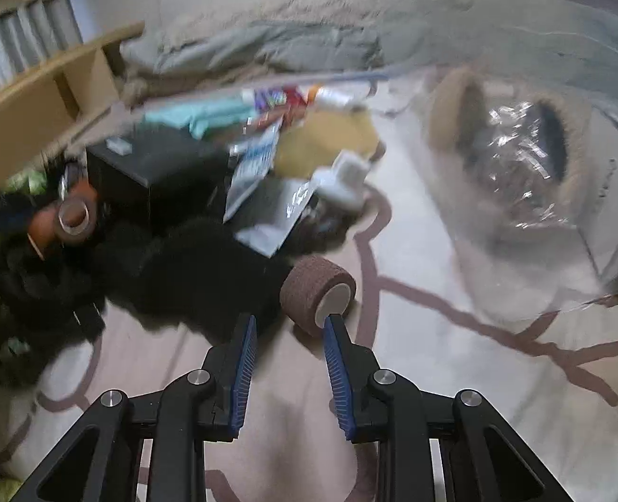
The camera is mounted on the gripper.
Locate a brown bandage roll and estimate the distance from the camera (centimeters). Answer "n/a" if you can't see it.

(317, 296), 15.0 cm

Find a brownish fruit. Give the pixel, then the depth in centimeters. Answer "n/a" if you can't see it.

n/a

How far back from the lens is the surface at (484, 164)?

19.0 cm.

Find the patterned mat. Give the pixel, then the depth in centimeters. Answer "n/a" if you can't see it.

(454, 348), 15.1 cm

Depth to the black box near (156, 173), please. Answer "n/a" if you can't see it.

19.2 cm.

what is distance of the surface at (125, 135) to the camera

22.1 cm.

